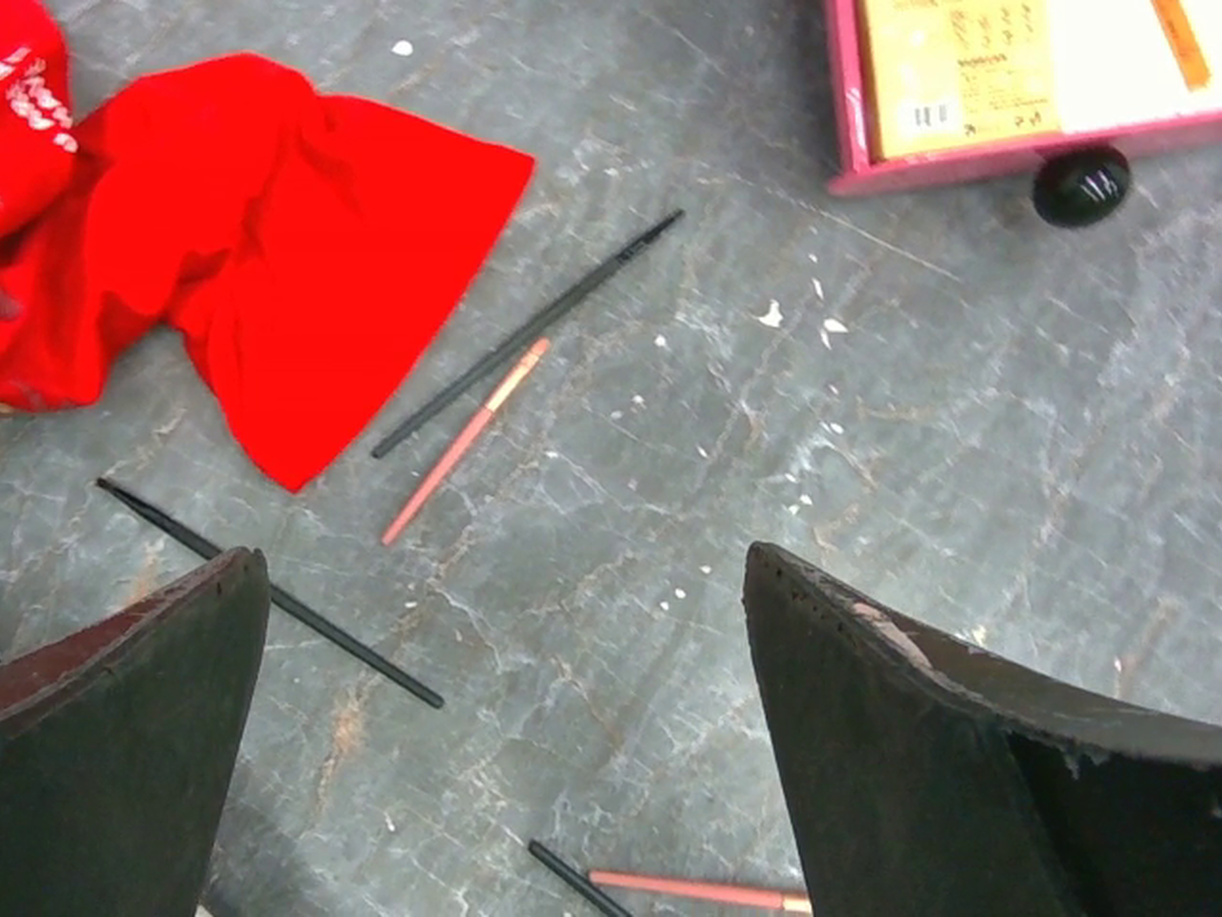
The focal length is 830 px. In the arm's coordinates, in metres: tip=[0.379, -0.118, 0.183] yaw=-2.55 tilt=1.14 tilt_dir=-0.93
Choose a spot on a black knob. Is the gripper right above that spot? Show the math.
Black knob: at (1081, 182)
Where the gripper would land: (550, 621)
Gap right in the image: about 0.194 m
Gap up in the image: about 0.149 m
Image right, in the arm's axes = (cos(yaw), sin(yaw)) = (cos(-2.55), sin(-2.55)) = (-0.830, -0.558)
Image up, in the arm's axes = (-sin(yaw), cos(yaw)) = (0.558, -0.830)
Move = gap right * image right + gap up * image up = 0.194 * (-0.830, -0.558) + 0.149 * (0.558, -0.830) = (-0.078, -0.232) m
Goal = tip + move = (0.379, -0.118) + (-0.078, -0.232) = (0.301, -0.350) m
Length of the move = sqrt((-0.078)^2 + (-0.232)^2) = 0.245 m
Lined up (within 0.02 m)? 0.245 >= 0.02, so no
